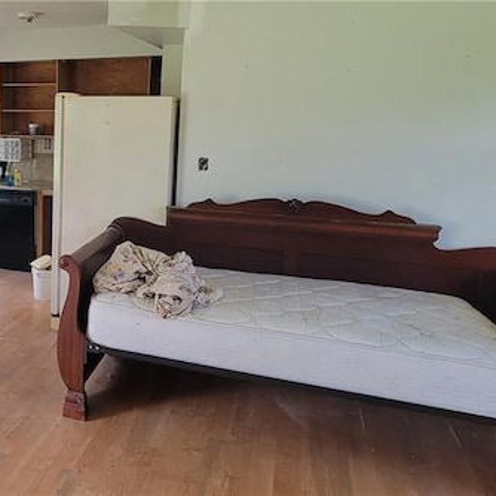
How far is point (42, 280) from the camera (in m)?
4.25
